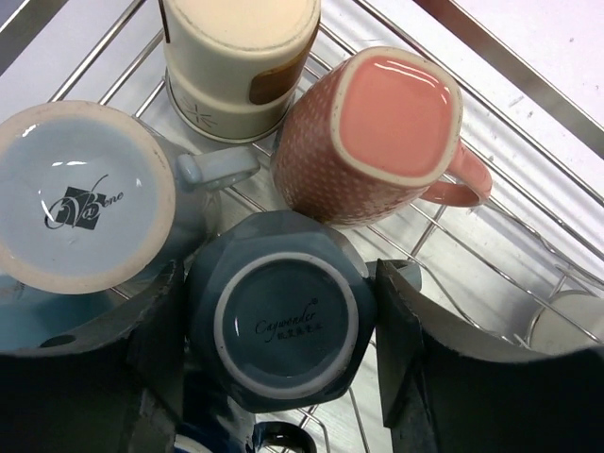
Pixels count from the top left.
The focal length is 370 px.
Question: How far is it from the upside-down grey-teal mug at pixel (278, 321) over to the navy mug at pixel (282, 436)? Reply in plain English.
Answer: That's roughly 13.6 centimetres.

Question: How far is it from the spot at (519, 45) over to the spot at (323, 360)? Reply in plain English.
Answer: That's roughly 31.2 centimetres.

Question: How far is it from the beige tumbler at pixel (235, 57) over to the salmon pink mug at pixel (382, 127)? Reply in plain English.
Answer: That's roughly 6.4 centimetres.

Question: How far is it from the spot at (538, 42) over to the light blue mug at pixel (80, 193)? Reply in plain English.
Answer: That's roughly 35.1 centimetres.

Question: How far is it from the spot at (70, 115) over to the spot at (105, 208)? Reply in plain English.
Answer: That's roughly 3.4 centimetres.

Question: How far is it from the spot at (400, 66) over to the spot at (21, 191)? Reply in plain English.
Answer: That's roughly 14.0 centimetres.

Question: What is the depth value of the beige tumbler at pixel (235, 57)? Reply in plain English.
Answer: The depth is 14.4 centimetres.

